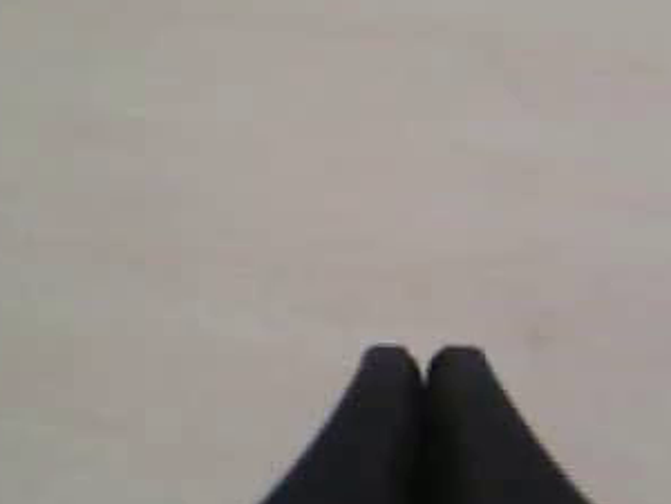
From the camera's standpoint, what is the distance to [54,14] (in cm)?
51.3

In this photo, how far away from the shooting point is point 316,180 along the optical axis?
43.3 cm

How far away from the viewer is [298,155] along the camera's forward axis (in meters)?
0.45

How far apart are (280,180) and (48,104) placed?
0.340 feet

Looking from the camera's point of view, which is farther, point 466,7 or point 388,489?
point 466,7

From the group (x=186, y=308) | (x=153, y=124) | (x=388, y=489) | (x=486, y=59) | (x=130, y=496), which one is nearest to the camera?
(x=388, y=489)

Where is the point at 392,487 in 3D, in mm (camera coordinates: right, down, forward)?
(5, 18, 88)

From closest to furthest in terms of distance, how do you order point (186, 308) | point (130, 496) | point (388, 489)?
point (388, 489) → point (130, 496) → point (186, 308)

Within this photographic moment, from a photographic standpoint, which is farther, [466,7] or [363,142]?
[466,7]

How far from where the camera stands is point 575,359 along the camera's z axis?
37.2 centimetres

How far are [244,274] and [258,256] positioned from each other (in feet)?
0.04

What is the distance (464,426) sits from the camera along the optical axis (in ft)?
0.32

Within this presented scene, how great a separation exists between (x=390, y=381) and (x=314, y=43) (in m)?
0.43

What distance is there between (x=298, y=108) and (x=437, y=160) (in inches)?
2.60

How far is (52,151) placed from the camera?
16.93 inches

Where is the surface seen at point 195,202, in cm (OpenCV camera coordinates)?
(-5.2, -1.9, 41.5)

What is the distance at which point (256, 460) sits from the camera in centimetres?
32.7

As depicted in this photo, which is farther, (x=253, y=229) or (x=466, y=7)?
(x=466, y=7)

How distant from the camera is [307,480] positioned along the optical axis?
89mm

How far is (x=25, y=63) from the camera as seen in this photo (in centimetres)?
47.6

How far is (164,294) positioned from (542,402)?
0.424 feet

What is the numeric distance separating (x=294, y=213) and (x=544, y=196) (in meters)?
0.10

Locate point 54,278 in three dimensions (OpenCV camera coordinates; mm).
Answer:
(-93, 8, 375)
